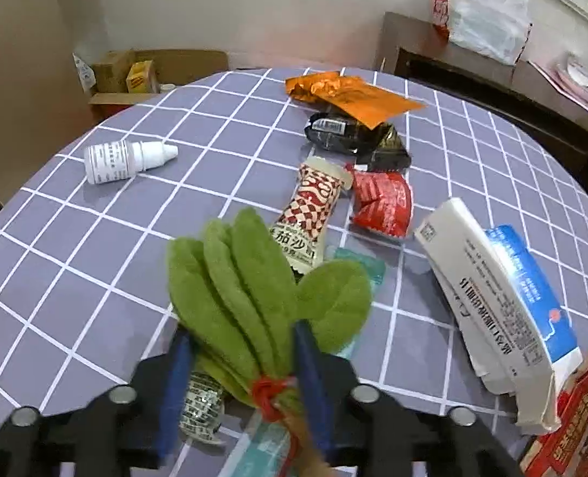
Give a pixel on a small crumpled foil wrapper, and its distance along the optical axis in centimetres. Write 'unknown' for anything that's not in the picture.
(203, 405), 10.9 cm
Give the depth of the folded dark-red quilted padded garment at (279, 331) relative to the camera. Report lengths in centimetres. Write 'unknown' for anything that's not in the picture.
unknown
